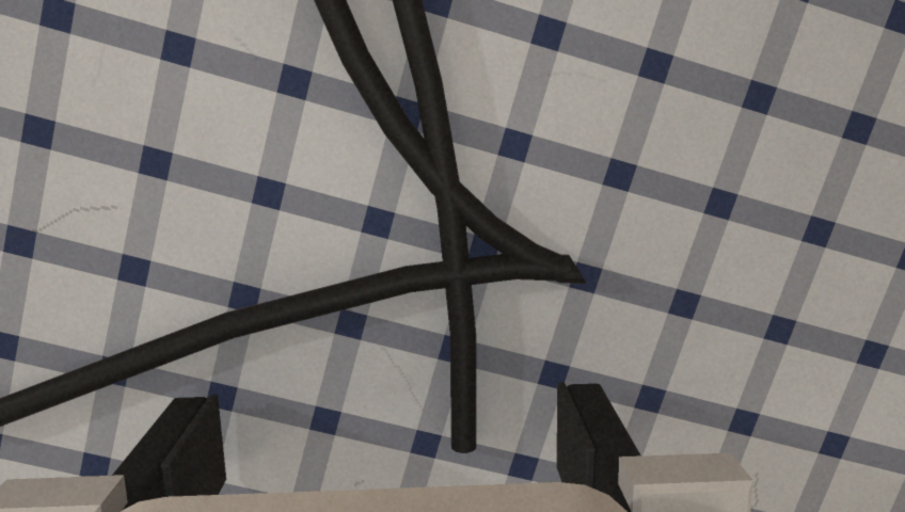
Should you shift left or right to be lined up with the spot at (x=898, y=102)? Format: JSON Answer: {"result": "right"}
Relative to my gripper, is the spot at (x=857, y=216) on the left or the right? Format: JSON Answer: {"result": "right"}
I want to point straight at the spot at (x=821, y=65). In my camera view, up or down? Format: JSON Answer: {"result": "up"}
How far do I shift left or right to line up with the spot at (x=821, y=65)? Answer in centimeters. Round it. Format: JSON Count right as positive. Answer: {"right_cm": 9}
